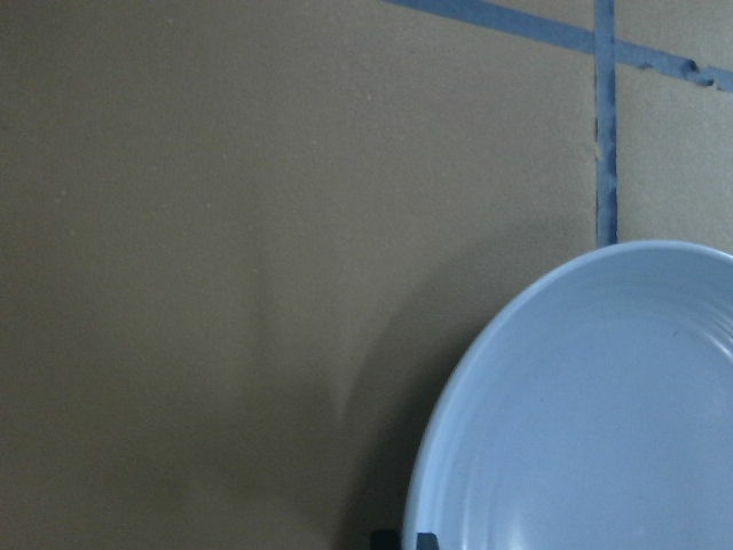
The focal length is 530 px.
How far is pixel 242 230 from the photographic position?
159 mm

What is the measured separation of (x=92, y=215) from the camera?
0.15 m

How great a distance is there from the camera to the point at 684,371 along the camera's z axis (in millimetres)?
210

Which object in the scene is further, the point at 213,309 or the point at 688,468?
the point at 688,468

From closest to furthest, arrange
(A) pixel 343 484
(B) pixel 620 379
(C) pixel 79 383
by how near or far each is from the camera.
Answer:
1. (C) pixel 79 383
2. (A) pixel 343 484
3. (B) pixel 620 379

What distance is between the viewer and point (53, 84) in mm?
145

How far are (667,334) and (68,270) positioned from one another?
20.8 cm

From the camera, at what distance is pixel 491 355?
177 millimetres

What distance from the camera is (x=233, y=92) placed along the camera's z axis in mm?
162

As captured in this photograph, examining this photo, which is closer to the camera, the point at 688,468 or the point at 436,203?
the point at 436,203

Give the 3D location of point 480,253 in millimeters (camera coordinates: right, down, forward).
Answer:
(40, -8, 186)

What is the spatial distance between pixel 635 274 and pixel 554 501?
8.6 cm

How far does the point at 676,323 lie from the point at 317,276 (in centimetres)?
14.3

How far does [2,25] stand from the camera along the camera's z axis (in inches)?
5.58

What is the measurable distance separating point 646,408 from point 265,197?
16.4cm

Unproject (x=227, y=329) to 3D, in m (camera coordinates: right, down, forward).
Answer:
(-0.041, 0.015, 0.156)

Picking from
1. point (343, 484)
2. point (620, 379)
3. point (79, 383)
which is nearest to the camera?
point (79, 383)

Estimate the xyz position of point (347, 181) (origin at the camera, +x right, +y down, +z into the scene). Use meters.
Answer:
(-0.006, -0.031, 0.172)

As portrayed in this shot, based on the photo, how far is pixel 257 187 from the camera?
162 millimetres

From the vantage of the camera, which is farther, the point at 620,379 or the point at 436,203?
the point at 620,379

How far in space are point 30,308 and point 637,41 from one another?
0.24 metres

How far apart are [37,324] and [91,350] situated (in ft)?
0.05

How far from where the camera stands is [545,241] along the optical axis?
0.642ft
